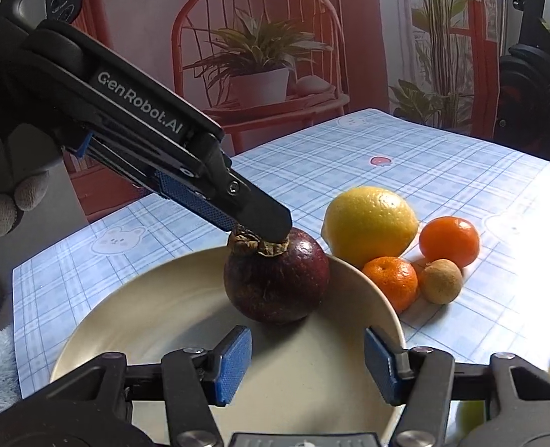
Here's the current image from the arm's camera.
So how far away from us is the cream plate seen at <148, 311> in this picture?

Roughly 23.0 centimetres.

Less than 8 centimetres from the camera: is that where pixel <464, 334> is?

no

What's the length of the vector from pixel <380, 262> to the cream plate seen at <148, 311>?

Best guess: 15.0 centimetres.

